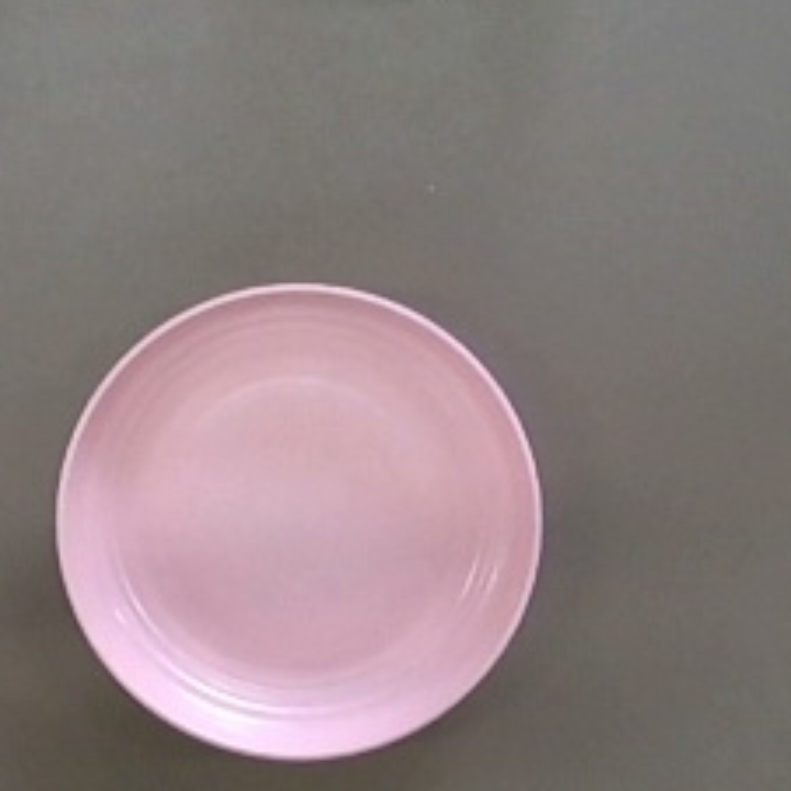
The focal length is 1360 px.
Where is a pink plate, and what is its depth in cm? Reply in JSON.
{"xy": [302, 477], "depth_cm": 57.2}
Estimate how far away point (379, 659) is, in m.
0.571
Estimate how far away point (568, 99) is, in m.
0.558
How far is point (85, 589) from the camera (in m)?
0.561
